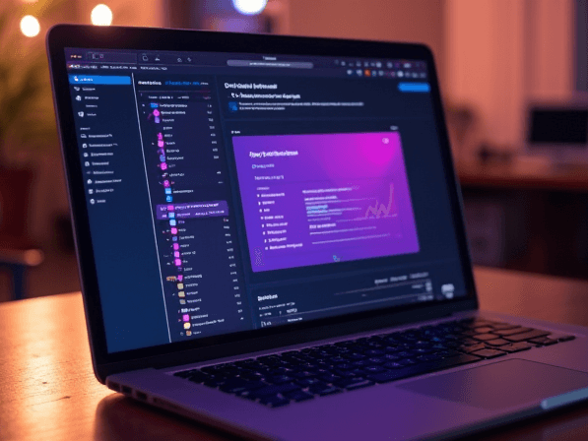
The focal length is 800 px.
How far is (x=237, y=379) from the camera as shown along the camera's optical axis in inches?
24.1

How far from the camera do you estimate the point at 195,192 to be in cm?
72

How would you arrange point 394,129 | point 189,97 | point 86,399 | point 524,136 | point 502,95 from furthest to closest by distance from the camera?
point 502,95 > point 524,136 > point 394,129 > point 189,97 > point 86,399

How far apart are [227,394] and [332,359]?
0.12 meters

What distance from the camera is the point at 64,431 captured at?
55 cm

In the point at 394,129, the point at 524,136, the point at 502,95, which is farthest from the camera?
the point at 502,95

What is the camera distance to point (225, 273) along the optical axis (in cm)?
72

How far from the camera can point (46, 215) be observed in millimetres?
5374

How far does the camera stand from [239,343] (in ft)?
2.34

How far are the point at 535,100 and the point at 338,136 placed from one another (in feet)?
12.5

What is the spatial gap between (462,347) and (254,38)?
0.37 m

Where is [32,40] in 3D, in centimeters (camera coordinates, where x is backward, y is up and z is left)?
(-502, 112, 163)

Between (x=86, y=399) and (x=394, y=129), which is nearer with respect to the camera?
(x=86, y=399)

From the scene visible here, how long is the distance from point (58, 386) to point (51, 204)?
4939 mm

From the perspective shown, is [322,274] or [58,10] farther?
[58,10]

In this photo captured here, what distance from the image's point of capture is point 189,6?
206 inches

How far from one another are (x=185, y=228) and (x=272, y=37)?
238 mm

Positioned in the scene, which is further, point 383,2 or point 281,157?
point 383,2

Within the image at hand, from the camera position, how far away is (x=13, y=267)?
206cm

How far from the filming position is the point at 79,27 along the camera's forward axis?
0.70 meters

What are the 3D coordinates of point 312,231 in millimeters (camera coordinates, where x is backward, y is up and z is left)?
(-782, -11, -18)

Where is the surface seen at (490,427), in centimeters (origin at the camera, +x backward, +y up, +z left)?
(-54, -14, -13)

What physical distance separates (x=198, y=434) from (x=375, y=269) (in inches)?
12.8
